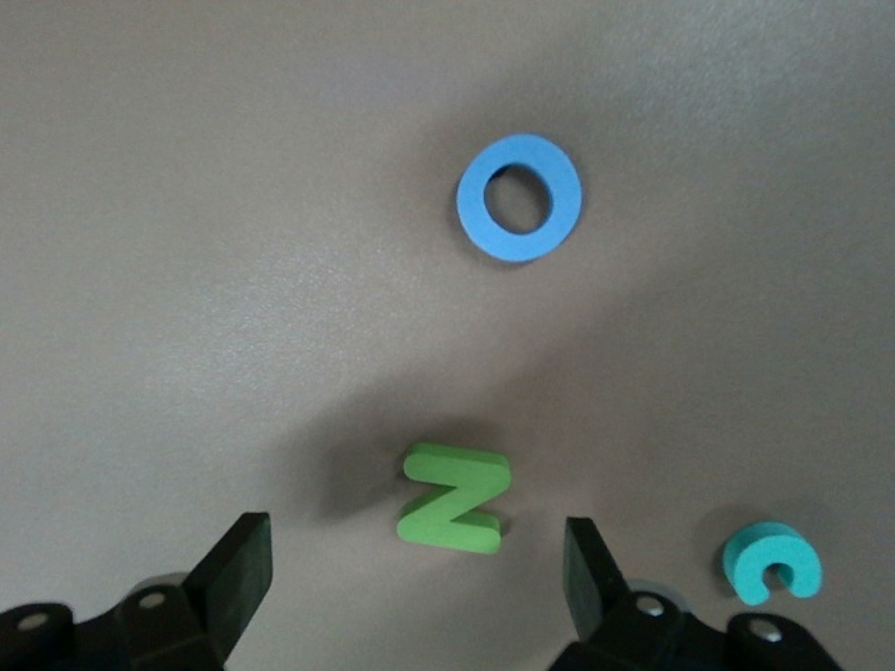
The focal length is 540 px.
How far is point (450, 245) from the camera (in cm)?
15.6
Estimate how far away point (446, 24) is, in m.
0.145
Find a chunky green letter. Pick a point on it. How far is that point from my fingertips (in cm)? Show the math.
Where the fingertips would meet: at (417, 546), depth: about 16.4 cm
Chunky green letter: at (470, 475), depth: about 16.0 cm
Ahead = object depth - fingertip depth = 16.0 - 16.4 = -0.4 cm
Right of the fingertips: about 1.6 cm
Down from the fingertips: about -2.2 cm
Total distance = sqrt(ahead^2 + right^2 + down^2) = sqrt((-0.4)^2 + 1.6^2 + (-2.2)^2) = 2.7 cm
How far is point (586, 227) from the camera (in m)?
0.152
